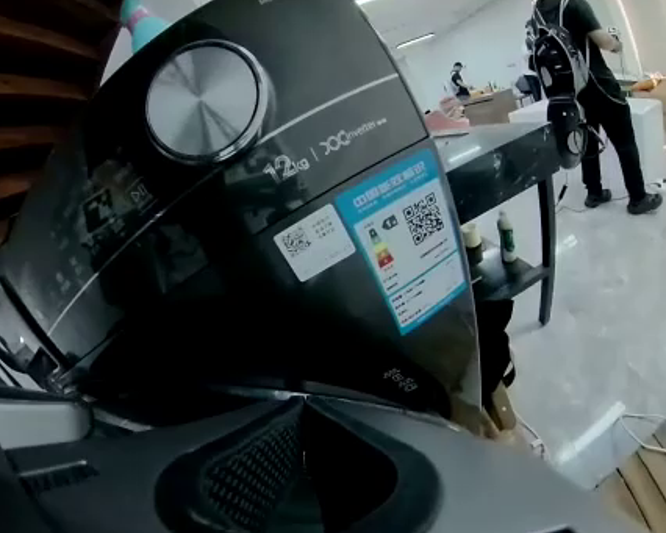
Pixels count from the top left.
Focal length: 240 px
1. Which is further off, the label stickers at (x=402, y=241) or the surface at (x=308, y=108)?
the label stickers at (x=402, y=241)
2. Out of the surface at (x=285, y=163) and the surface at (x=407, y=221), which one is the farther away?
the surface at (x=407, y=221)
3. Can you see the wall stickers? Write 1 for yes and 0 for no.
0
